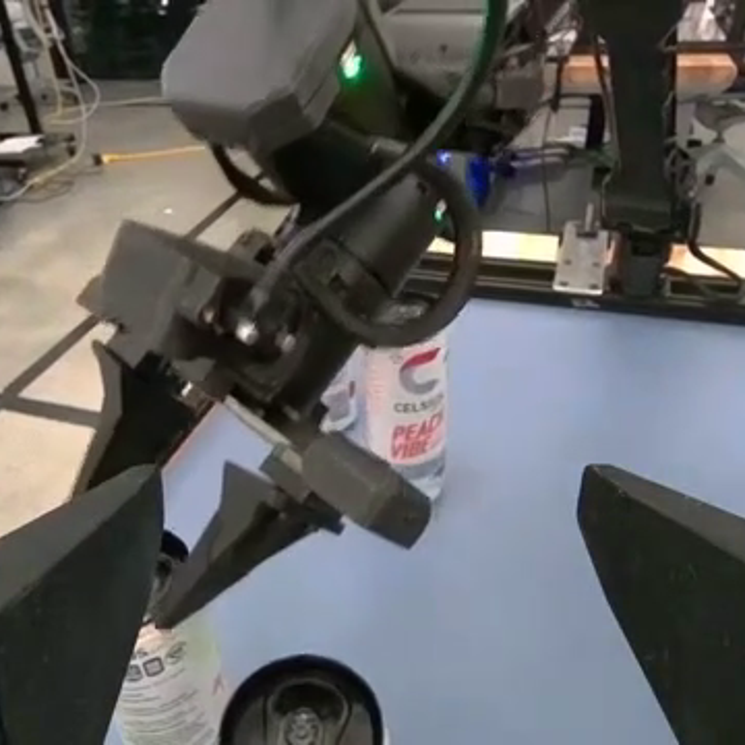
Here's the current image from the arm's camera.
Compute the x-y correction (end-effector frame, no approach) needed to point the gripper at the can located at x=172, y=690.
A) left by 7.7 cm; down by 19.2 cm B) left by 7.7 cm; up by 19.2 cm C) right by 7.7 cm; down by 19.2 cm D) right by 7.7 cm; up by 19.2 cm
A
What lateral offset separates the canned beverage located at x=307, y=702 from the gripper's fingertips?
Left by 1.2 cm.
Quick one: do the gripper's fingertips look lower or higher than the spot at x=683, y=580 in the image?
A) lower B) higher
B
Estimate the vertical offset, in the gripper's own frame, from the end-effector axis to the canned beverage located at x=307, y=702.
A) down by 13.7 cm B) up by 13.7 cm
A
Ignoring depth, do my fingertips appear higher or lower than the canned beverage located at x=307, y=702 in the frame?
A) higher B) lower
A
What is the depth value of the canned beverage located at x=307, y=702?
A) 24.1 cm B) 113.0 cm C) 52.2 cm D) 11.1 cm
A
